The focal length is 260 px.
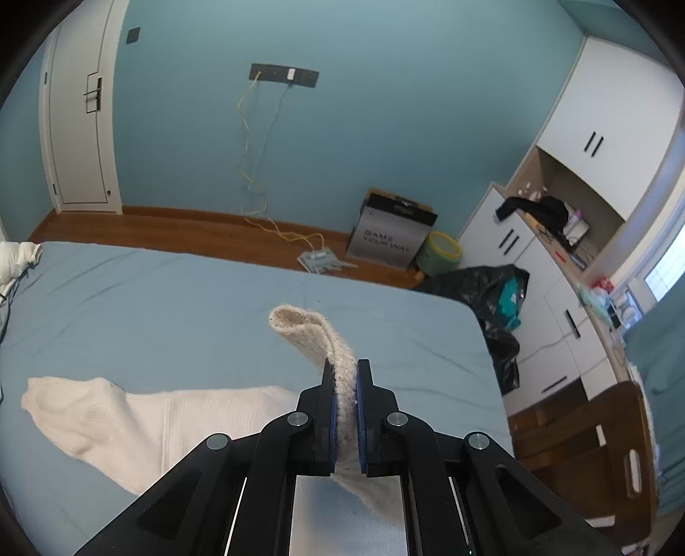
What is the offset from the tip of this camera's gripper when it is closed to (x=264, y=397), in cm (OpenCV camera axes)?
(-16.1, 16.9, 36.6)

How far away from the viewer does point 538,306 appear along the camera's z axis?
44.15 inches

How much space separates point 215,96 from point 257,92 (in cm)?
25.5

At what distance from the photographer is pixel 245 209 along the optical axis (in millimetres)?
1692

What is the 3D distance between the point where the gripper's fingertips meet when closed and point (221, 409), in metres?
0.438

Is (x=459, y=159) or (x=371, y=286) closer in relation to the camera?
(x=371, y=286)

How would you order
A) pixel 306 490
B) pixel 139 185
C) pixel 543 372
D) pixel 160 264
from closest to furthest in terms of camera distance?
pixel 306 490, pixel 160 264, pixel 543 372, pixel 139 185

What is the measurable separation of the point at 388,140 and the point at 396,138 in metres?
0.052

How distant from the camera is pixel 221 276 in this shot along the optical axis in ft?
2.231

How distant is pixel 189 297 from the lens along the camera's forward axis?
60.8 centimetres

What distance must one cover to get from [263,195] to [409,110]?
108.7 centimetres

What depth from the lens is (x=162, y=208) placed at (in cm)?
153.2

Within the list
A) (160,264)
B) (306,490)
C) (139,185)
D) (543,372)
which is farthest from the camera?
(139,185)

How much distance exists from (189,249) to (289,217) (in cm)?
72.9

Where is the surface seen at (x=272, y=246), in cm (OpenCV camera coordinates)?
(-47.6, -33.9, 170.0)

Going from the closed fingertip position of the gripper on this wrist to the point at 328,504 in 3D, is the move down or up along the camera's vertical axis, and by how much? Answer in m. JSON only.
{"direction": "down", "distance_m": 0.361}

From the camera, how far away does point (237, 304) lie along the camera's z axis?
25.27 inches

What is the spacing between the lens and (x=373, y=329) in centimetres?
71.0

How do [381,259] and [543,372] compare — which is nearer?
[543,372]

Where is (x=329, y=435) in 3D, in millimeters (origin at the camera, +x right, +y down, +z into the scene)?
(-4, 43, 74)

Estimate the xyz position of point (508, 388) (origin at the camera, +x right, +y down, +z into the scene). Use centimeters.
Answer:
(85.2, 47.5, 112.0)

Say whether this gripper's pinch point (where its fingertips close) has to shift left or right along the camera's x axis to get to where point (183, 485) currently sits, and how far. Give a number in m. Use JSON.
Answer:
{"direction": "left", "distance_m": 0.042}

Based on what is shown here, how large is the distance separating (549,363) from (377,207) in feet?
4.407

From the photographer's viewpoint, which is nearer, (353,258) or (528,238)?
(528,238)

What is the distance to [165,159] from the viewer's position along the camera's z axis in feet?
4.198

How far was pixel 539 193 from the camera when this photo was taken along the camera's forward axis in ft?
4.732

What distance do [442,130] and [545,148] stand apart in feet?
2.507
